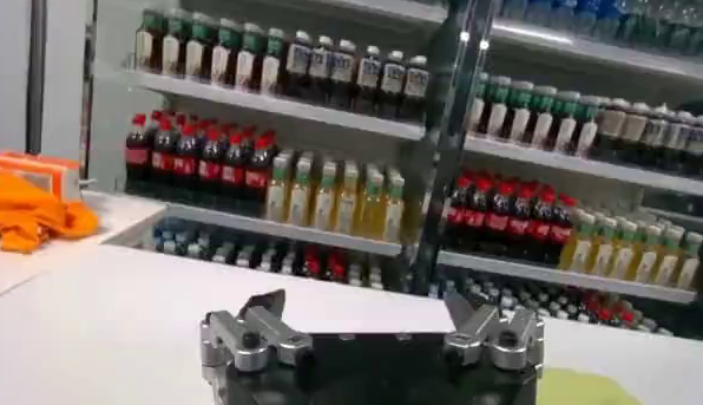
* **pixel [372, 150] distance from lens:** 1.5 metres
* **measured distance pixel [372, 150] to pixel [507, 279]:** 0.7 metres
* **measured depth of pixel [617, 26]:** 1.2 metres
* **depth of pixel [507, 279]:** 1.5 metres
